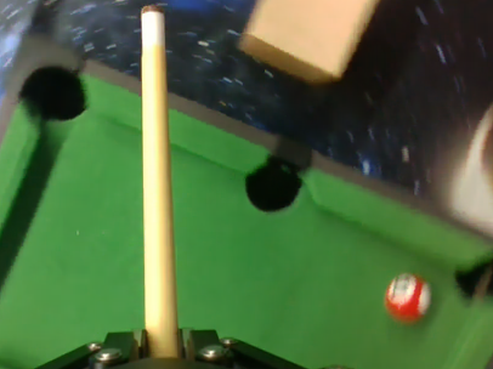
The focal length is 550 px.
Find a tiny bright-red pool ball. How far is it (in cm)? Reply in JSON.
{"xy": [408, 294], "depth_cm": 35.4}
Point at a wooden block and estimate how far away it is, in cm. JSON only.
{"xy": [311, 15], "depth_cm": 34.0}
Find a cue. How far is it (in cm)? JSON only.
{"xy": [160, 308], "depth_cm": 16.7}
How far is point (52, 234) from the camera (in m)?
0.34
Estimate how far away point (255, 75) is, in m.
0.39
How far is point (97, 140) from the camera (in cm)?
33.7
